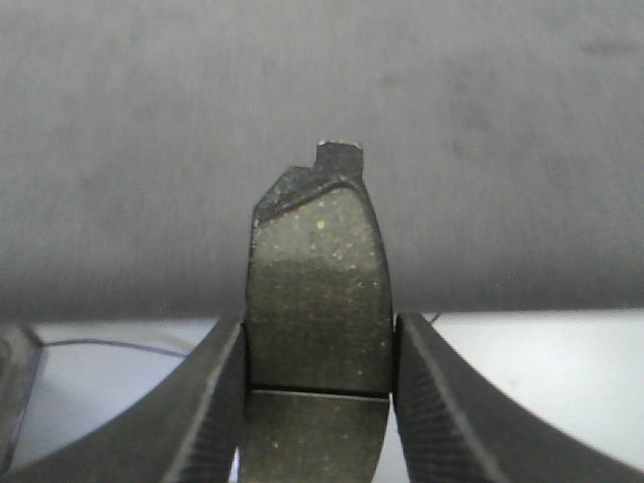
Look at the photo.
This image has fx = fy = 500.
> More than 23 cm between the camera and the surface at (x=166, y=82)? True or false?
True
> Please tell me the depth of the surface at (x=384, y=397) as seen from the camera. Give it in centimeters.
It's 11.1 cm away.
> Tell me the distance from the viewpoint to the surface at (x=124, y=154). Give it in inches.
12.9 in from the camera.
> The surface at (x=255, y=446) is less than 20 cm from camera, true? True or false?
True
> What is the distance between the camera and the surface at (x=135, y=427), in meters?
0.071 m.
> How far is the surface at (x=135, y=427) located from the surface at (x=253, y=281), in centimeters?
4.4 cm
